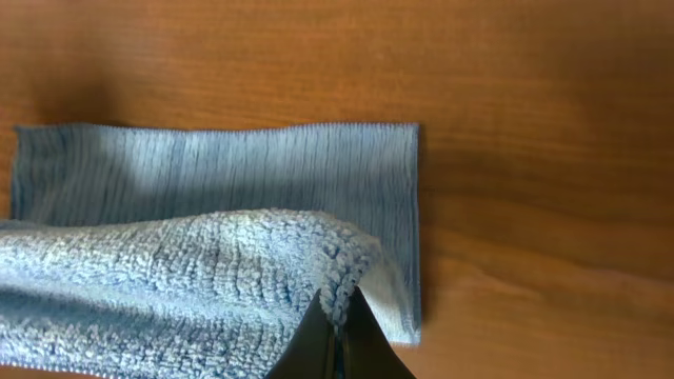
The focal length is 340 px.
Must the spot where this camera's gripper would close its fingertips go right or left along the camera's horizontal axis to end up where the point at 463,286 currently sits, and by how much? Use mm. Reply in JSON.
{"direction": "right", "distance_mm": 72}

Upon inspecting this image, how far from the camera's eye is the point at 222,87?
25.3 centimetres

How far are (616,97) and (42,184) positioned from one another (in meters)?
0.40

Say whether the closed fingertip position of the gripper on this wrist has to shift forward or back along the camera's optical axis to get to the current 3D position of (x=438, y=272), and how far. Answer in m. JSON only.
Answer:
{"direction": "forward", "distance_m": 0.099}

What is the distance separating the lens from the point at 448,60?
8.61 inches

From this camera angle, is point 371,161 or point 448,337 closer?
point 448,337

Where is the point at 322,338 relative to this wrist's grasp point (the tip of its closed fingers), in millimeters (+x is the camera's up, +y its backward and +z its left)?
(6, 29, 2)

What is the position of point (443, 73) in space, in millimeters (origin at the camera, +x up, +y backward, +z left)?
(73, -217, -70)

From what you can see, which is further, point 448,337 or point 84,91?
point 84,91

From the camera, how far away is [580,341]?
172mm

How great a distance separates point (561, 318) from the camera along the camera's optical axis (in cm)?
17.6

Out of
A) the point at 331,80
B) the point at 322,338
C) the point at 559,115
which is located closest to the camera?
the point at 322,338

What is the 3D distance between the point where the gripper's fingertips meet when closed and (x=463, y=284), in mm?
121

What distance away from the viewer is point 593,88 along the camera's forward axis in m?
0.20

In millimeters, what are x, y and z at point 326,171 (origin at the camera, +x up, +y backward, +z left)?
(11, -220, 4)

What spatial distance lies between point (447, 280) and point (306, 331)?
143 millimetres

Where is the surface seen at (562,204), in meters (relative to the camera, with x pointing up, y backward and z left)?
(-0.009, -0.187, -0.126)

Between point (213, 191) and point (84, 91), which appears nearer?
point (213, 191)

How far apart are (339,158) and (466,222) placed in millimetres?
85

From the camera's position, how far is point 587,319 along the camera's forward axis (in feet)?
0.57

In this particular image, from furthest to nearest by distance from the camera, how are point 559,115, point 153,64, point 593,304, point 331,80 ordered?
point 153,64 > point 331,80 > point 559,115 > point 593,304

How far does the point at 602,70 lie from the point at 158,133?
295 millimetres

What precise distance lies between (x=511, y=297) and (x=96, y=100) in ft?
1.09

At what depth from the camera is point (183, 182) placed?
0.792 feet

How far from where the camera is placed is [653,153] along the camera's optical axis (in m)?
0.18

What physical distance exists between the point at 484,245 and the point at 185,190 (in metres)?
0.20

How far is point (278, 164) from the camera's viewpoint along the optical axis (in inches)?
8.98
